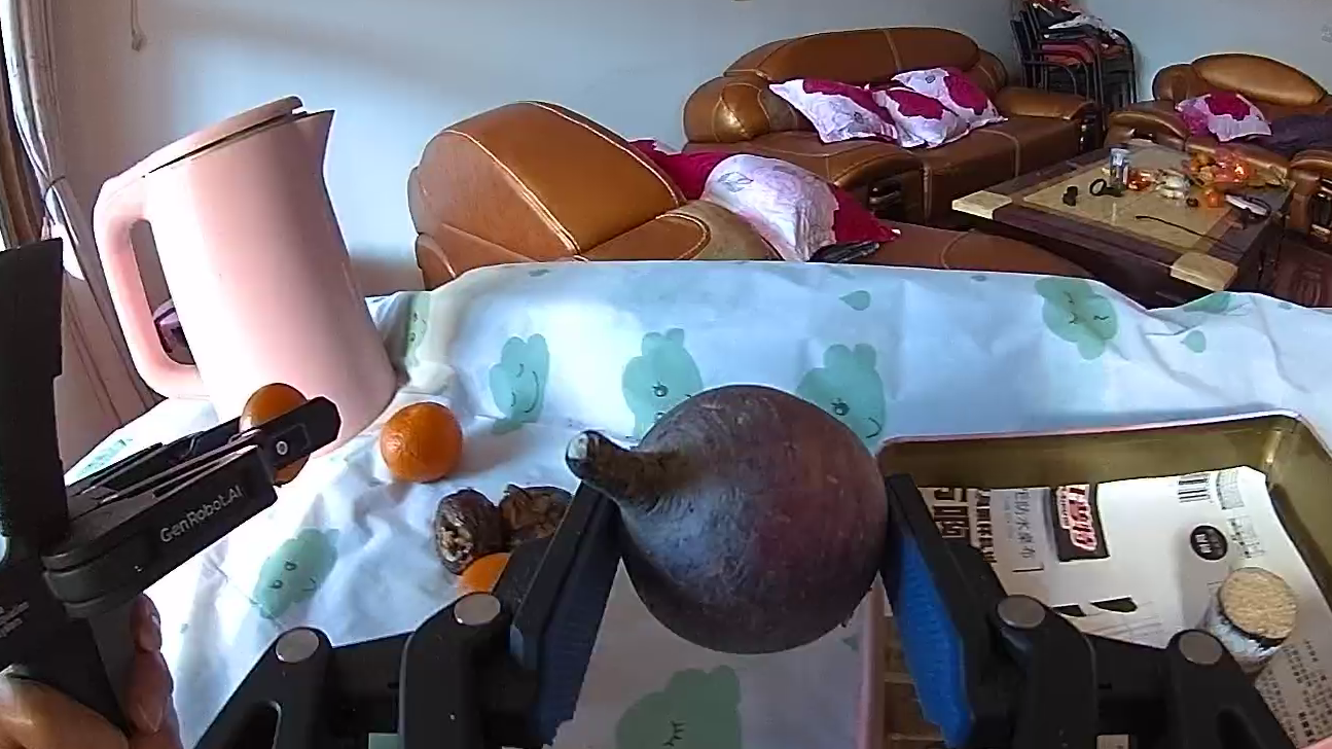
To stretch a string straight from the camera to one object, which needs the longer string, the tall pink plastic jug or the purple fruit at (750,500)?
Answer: the tall pink plastic jug
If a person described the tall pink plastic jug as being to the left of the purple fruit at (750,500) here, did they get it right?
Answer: yes
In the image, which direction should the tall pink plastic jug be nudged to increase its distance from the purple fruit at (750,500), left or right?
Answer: left
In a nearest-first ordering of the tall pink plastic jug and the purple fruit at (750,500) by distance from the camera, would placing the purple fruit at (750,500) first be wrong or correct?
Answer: correct
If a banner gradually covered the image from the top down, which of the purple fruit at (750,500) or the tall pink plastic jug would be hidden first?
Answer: the tall pink plastic jug
